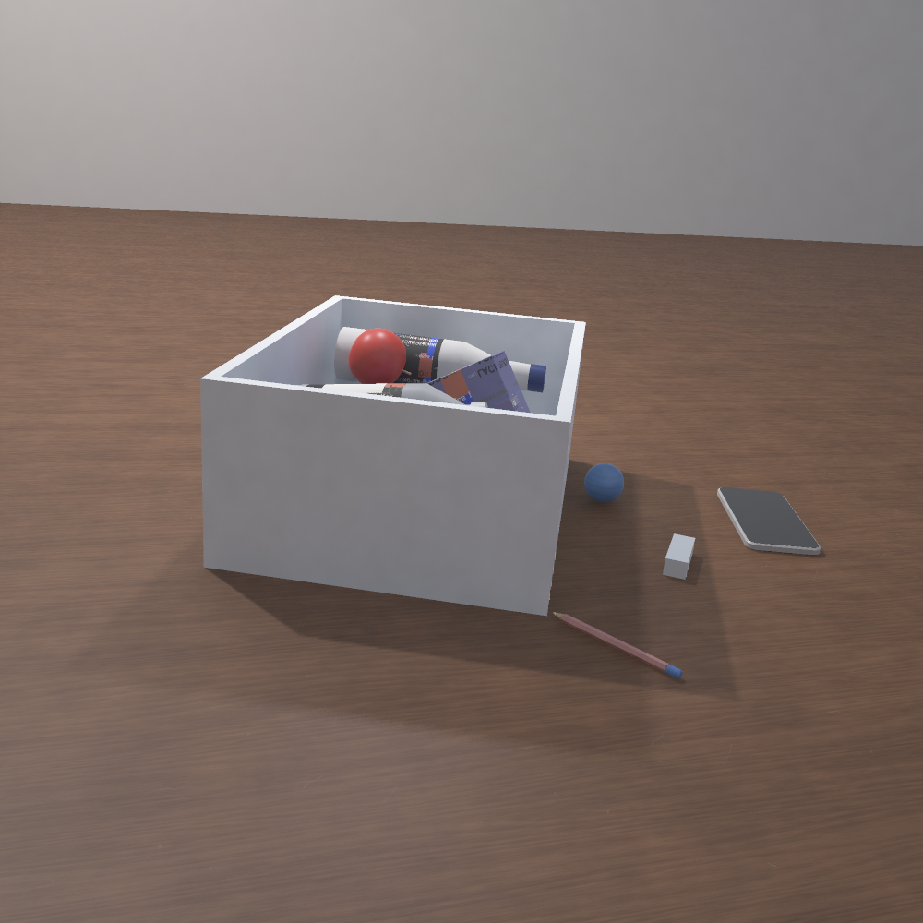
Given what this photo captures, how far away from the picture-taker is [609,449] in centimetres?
121.9

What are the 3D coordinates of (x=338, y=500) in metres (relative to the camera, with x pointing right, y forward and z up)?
(-0.102, 0.795, -0.032)

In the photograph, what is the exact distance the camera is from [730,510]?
103.5 centimetres

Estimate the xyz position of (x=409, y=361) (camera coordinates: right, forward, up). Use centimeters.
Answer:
(-5.7, 104.8, 10.9)

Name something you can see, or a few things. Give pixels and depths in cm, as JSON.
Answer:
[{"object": "pencil", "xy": [620, 645], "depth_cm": 75.4}, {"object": "block", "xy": [678, 557], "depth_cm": 89.0}]

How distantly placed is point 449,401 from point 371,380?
178 millimetres

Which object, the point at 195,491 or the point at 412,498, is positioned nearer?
the point at 412,498

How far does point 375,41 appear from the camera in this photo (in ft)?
10.51

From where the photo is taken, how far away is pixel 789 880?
1.764 feet

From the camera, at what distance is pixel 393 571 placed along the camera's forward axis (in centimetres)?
80.9

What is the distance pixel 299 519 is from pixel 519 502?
18.6 cm

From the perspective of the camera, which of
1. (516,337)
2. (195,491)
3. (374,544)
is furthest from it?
(516,337)

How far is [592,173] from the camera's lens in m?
3.57

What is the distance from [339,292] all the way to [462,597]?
4.553ft

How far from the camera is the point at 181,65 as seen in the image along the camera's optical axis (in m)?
3.07

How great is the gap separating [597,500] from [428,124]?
103.08 inches

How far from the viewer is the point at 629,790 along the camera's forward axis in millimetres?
599

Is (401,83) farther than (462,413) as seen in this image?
Yes
